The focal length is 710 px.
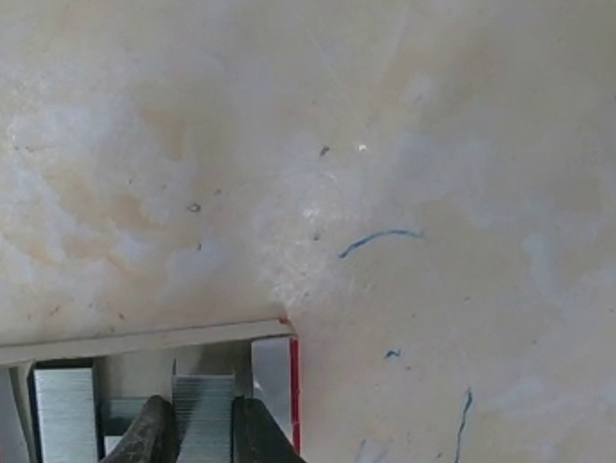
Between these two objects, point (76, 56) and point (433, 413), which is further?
point (433, 413)

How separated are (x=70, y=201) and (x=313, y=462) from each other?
83 mm

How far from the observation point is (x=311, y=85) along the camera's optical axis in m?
0.143

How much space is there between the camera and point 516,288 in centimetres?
16.4

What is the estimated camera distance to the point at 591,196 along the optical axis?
6.34 inches

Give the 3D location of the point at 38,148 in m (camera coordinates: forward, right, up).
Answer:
(0.135, -0.053, 0.016)

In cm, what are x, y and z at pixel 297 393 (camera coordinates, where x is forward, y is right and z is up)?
(15.4, -0.2, -3.6)

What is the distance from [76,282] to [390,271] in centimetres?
6.8

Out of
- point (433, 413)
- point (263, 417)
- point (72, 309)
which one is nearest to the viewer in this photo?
point (263, 417)

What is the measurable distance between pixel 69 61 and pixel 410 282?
3.31 inches

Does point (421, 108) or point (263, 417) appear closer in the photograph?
point (263, 417)

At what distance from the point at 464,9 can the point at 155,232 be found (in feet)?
0.244

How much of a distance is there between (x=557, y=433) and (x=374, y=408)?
4.8cm

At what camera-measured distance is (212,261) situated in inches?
5.83

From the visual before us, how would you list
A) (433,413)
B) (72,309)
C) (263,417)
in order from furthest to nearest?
(433,413) > (72,309) > (263,417)

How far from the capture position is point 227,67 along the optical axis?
13.9 cm

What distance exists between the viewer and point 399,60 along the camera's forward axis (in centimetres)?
14.5

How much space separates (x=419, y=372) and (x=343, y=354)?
19 millimetres

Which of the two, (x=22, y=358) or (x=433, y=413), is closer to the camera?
(x=22, y=358)

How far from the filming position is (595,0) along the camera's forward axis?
5.90 inches

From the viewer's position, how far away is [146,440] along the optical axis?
10.8 cm

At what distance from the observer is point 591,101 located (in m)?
0.155

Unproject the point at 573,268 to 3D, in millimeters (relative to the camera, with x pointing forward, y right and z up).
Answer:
(165, 59, -9)
